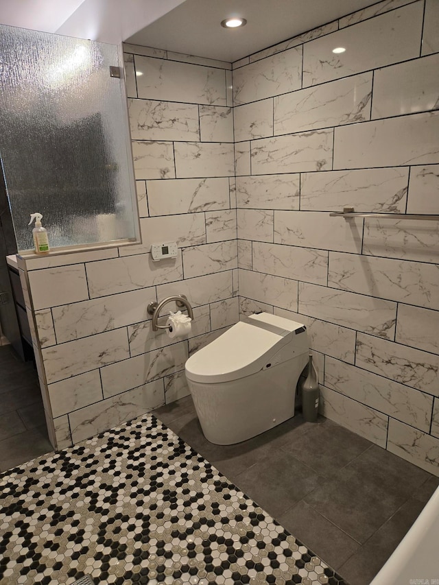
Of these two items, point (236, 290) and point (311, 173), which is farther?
point (236, 290)

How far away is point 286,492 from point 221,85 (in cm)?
229

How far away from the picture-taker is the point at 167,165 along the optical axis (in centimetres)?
231

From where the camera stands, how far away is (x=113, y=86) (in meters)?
2.13

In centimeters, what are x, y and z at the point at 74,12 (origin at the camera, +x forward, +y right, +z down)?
(231, -84, -161)

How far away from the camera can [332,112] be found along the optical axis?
6.53ft

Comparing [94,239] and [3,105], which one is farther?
[94,239]

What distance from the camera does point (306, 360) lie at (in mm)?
2338

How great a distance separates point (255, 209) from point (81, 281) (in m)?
1.15

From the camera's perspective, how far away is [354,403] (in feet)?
7.20

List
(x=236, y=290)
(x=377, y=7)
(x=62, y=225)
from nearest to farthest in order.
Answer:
1. (x=377, y=7)
2. (x=62, y=225)
3. (x=236, y=290)

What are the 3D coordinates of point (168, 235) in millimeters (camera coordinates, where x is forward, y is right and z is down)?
(2396, -305, -340)

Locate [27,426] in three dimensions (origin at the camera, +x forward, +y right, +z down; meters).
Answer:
(2.38, -1.14, 0.80)

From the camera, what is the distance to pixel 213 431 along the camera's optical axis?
7.00ft

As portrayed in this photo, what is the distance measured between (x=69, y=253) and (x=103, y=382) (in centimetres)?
76

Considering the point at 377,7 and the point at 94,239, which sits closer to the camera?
the point at 377,7

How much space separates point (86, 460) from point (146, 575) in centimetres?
78

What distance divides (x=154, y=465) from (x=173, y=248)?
47.6 inches

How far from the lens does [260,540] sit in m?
1.59

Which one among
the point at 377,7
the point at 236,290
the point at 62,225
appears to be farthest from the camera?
the point at 236,290

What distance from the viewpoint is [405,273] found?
1.83m

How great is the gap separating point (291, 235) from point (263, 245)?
249 mm

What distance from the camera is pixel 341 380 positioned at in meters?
2.24
